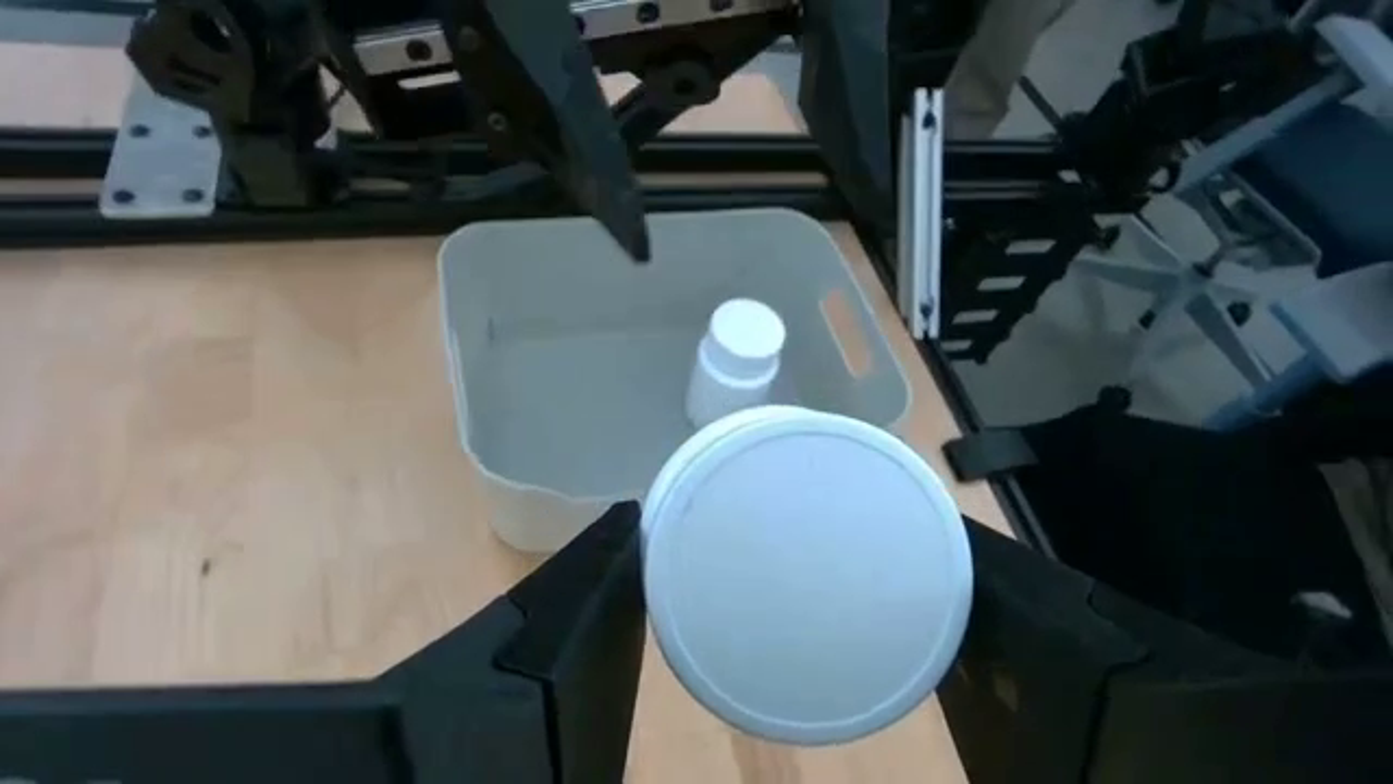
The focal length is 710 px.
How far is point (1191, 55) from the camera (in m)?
0.482
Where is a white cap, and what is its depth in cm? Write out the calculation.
Location: (806, 536)
Edges: (807, 410), (807, 743)
Size in the image = 743 - 410 = 333 px
True size ~ 3.7 cm
Distance from the camera = focal length * true size / size in the image = 710 * 3.7 / 333 = 7.9 cm
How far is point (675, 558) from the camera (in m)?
0.076
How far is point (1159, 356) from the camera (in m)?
1.745
